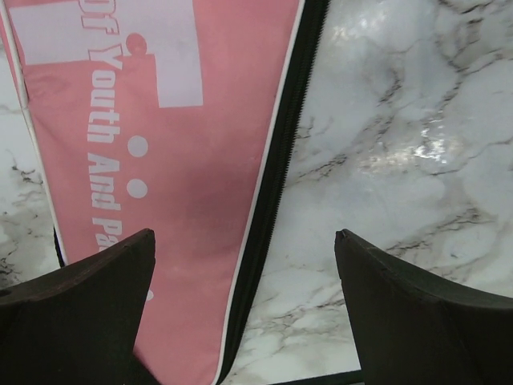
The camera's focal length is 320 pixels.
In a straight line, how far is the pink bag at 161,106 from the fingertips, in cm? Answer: 8.6
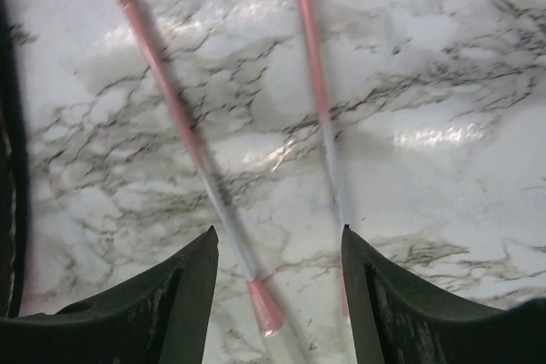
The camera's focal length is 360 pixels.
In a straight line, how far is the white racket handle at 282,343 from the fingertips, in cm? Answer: 16.4
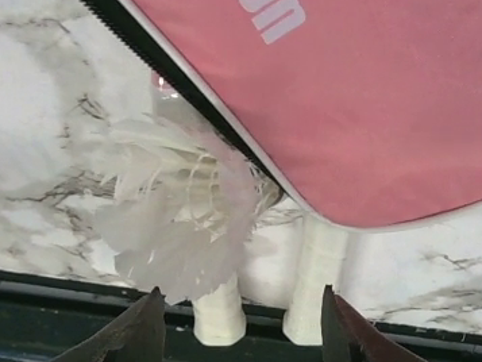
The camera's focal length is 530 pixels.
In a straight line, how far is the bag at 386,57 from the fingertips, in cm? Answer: 8.8
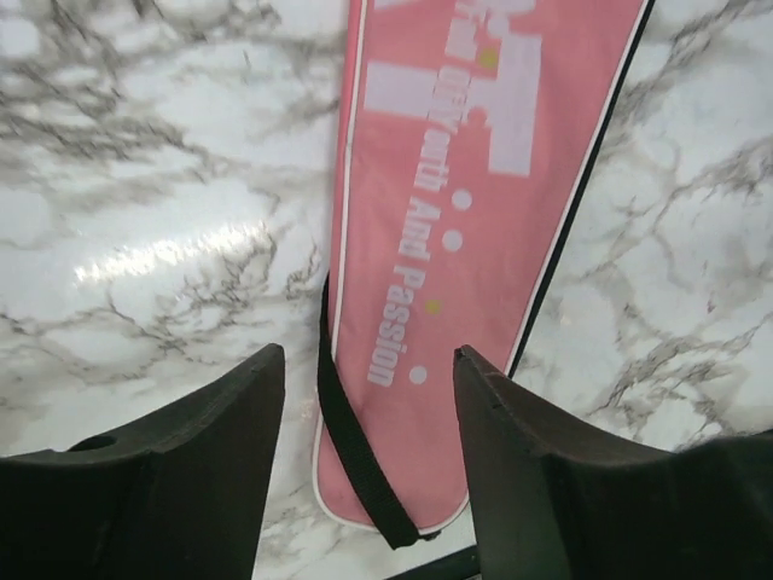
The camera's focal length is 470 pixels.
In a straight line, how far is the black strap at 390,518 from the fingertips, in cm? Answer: 16.0
